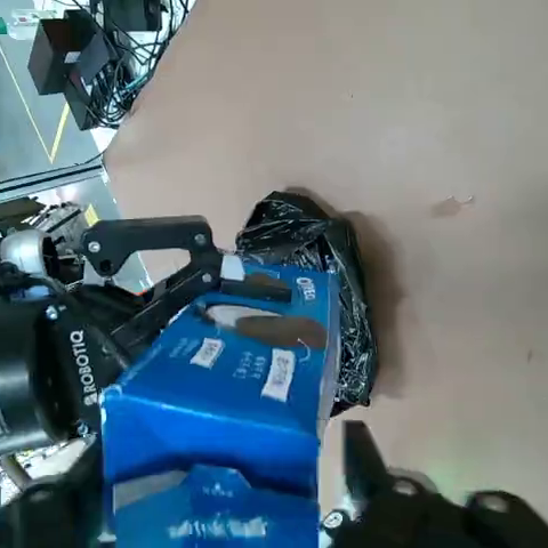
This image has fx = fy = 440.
Query: How far from the camera would you say the packet at (226, 411) is? Answer in a sentence.
Result: From where the picture was taken, the packet at (226, 411) is about 9 cm away.
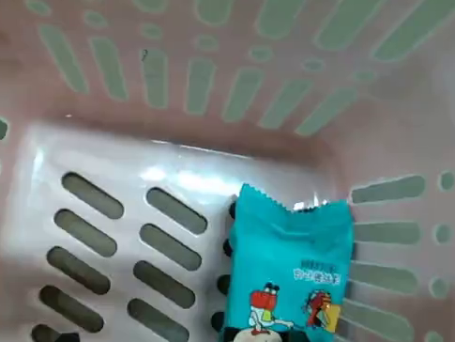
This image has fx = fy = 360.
Query: How far from the camera would you say the teal packet at (280, 320) is? Answer in a sentence.
Result: From where the picture was taken, the teal packet at (280, 320) is about 14 cm away.
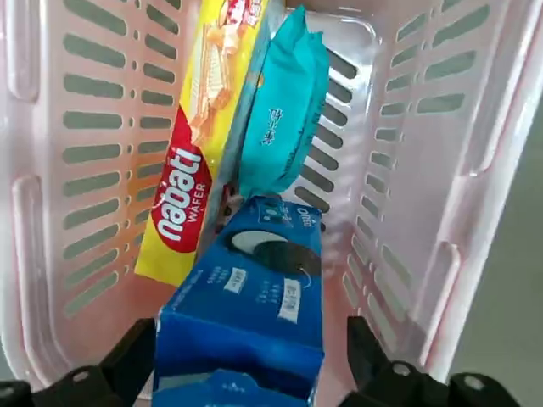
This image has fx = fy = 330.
Query: How far from the camera would you say the yellow wafer packet at (199, 161) is? Answer in a sentence.
Result: From where the picture was taken, the yellow wafer packet at (199, 161) is about 18 cm away.
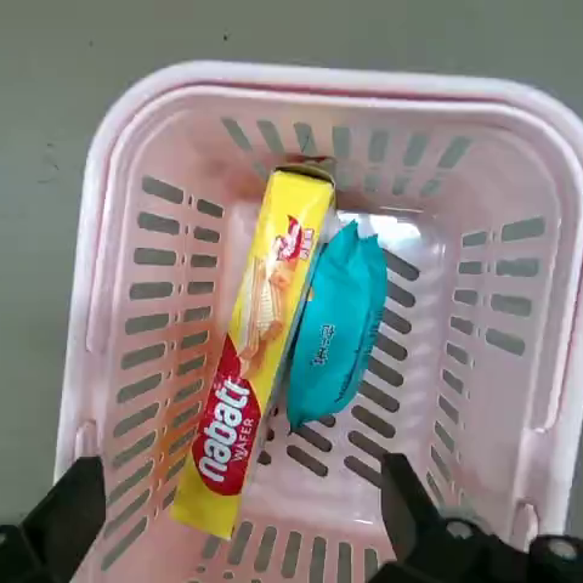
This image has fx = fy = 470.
Query: How far from the camera would you say the pink basket at (125, 279) is? Answer in a sentence.
Result: From where the picture was taken, the pink basket at (125, 279) is about 21 cm away.
